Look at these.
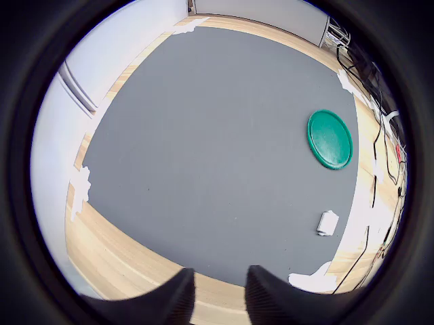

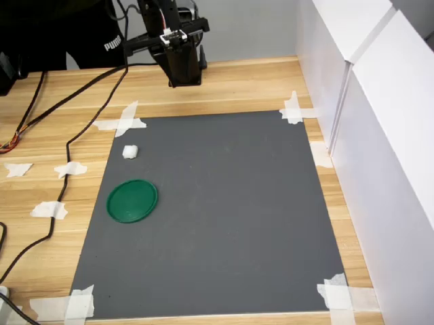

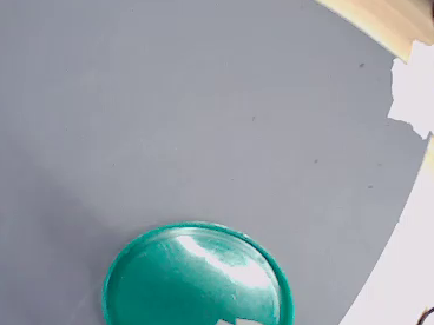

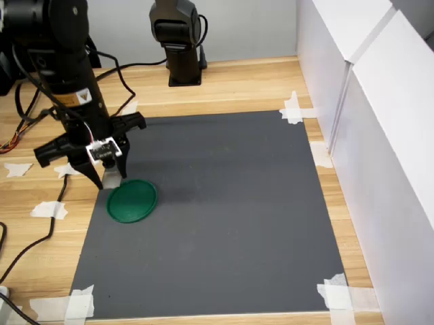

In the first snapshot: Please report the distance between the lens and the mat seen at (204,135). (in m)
0.218
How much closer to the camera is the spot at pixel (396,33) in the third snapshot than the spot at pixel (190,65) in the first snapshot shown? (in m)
0.077
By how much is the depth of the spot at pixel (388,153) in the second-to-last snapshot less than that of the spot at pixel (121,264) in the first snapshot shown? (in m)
0.028
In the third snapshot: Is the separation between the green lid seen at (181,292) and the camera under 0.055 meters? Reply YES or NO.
NO
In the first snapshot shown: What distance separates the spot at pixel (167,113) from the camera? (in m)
0.227
